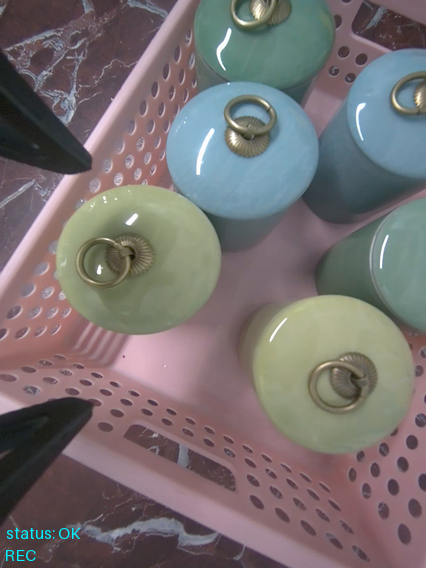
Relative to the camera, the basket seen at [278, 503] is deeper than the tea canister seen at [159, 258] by 2.1 cm.
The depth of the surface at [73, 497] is 19.7 cm.
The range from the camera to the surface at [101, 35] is 23.7 cm.
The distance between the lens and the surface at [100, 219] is 12.0 cm.
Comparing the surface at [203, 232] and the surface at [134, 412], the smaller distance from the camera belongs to the surface at [203, 232].
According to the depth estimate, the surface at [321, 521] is 14.1 cm from the camera.
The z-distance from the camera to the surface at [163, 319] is 12.2 cm.
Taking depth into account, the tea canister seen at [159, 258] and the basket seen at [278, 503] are 15.5 cm apart.
